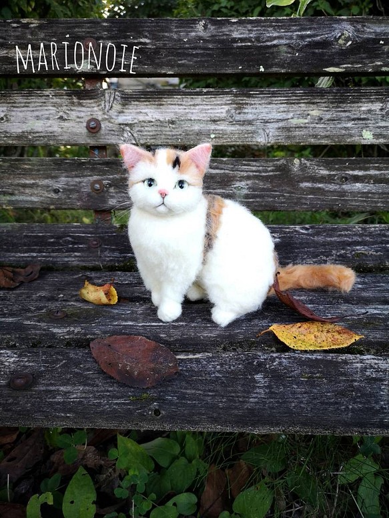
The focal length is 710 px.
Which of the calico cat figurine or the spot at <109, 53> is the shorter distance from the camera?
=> the calico cat figurine
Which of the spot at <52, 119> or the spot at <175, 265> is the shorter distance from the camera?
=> the spot at <175, 265>
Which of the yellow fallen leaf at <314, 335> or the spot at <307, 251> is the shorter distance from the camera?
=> the yellow fallen leaf at <314, 335>
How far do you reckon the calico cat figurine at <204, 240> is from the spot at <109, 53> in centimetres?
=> ~37.4 cm
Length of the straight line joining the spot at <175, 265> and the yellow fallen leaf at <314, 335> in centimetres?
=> ~17.6 cm
